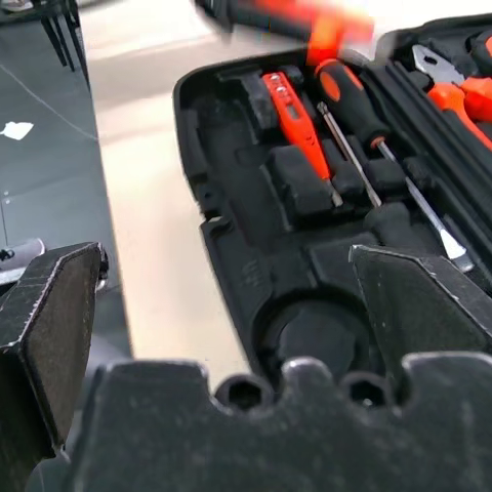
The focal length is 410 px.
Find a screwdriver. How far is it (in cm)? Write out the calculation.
Pixel: (297, 127)
Edges: (293, 144), (315, 133)
Apparent span = sqrt((315 - 293)^2 + (144 - 133)^2) = 25 px
Real span ≈ 1.6 cm
Depth = focal length * real span / apparent span = 410 * 1.6 / 25 = 26.2 cm
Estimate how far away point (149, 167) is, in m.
0.27
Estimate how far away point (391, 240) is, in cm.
20.2
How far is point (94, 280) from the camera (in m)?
0.10
